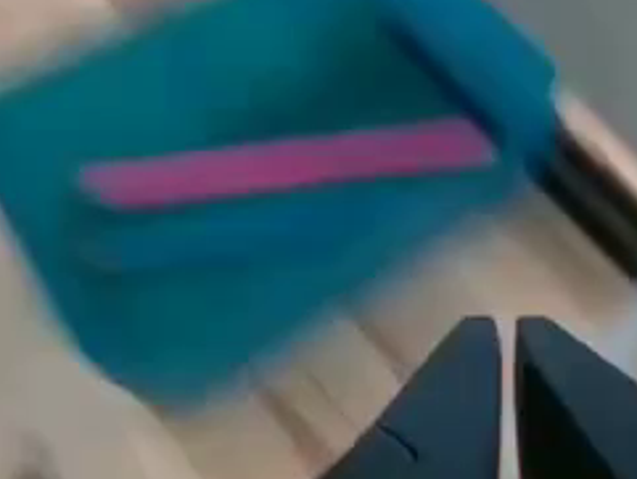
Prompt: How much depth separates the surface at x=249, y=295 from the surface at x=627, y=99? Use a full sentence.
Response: Subtracting the depth of the surface at x=249, y=295 from that of the surface at x=627, y=99 gives 1011 millimeters.

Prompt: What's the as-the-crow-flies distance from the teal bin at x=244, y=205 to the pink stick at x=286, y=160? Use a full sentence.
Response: Measured in 3D, the distance from the teal bin at x=244, y=205 to the pink stick at x=286, y=160 is 26 millimeters.

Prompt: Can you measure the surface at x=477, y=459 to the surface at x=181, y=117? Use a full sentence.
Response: The real-world distance between the surface at x=477, y=459 and the surface at x=181, y=117 is approximately 316 millimeters.

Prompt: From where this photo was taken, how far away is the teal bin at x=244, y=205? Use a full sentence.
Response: The teal bin at x=244, y=205 appears at a camera distance of 336 millimeters.

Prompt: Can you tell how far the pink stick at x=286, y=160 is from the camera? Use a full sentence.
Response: The camera sees the pink stick at x=286, y=160 at a depth of 345 millimeters.

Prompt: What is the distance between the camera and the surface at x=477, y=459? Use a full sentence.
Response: Seen from the camera, the surface at x=477, y=459 lies at a depth of 68 millimeters.

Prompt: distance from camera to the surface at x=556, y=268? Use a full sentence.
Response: The surface at x=556, y=268 lies at roughly 322 millimeters from the camera.

